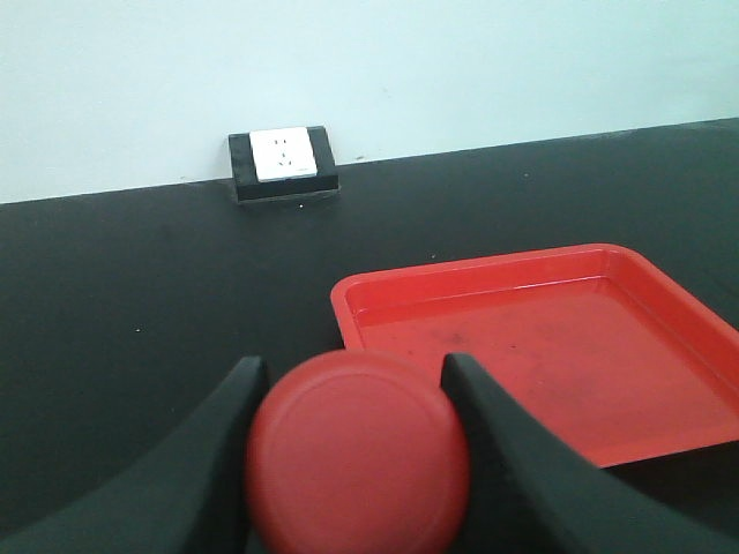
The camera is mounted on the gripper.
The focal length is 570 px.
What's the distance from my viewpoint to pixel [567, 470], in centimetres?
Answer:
around 7.6 cm
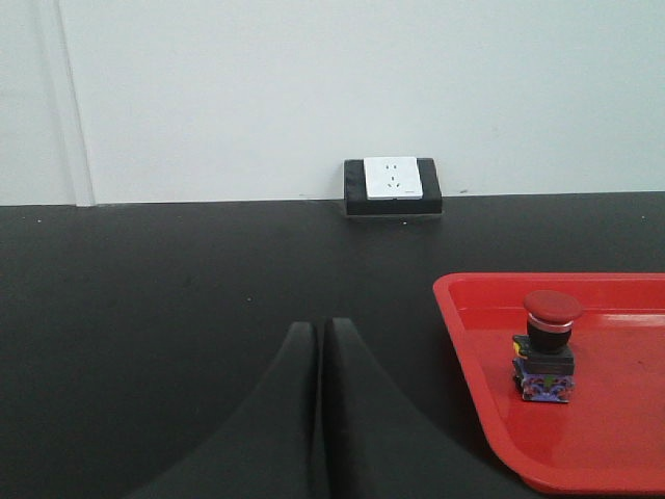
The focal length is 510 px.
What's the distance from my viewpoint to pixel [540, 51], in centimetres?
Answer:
around 79.3 cm
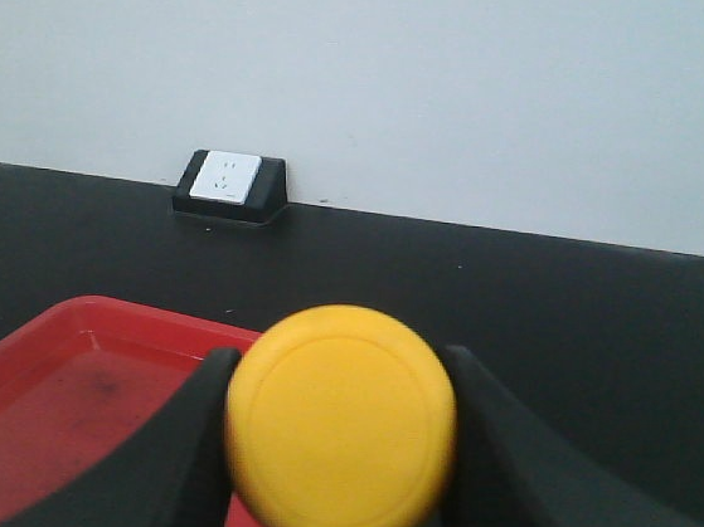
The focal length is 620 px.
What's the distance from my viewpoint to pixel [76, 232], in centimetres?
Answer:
around 85.0 cm
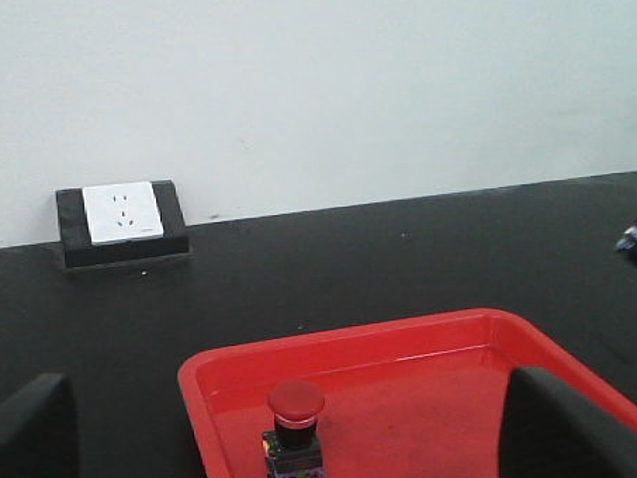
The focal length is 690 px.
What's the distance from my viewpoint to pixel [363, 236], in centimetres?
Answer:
around 93.0 cm
